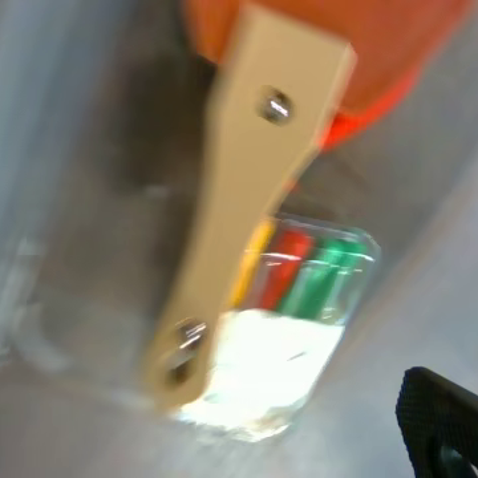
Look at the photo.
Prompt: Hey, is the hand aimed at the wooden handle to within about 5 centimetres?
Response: Nope

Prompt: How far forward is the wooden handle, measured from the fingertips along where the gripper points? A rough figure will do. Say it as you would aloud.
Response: Six centimetres

